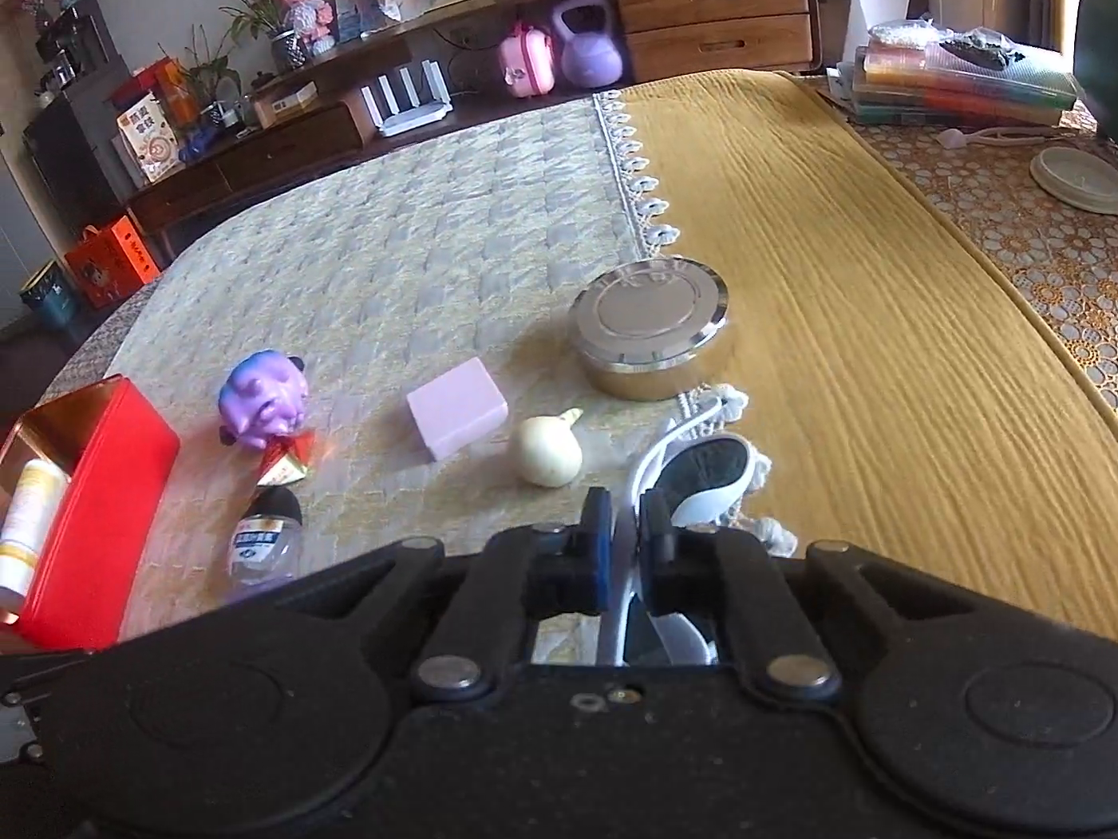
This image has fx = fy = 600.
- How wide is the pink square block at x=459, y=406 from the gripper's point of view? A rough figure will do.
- about 0.04 m
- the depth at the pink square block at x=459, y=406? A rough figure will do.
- about 0.26 m
